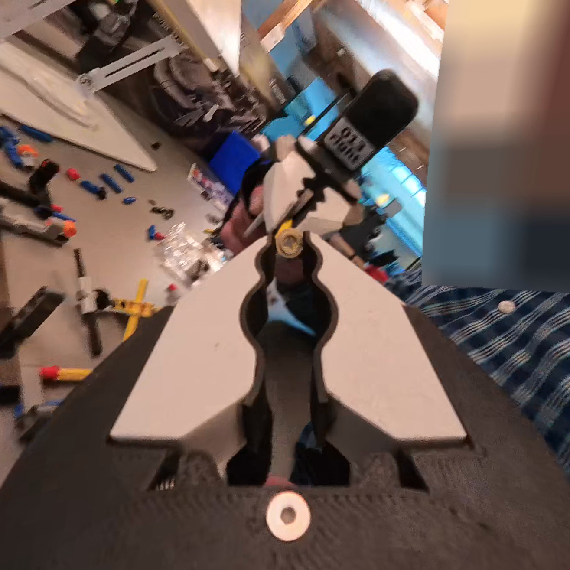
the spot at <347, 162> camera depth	312 mm
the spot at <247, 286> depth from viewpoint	102 mm
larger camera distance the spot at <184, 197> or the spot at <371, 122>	the spot at <184, 197>
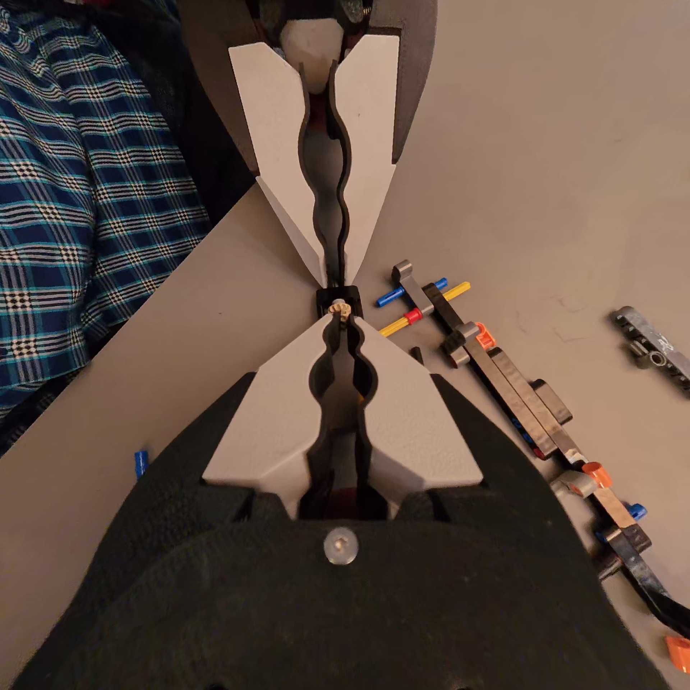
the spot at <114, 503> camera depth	140 mm
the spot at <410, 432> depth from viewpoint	75 mm
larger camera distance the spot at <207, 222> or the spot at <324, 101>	the spot at <207, 222>
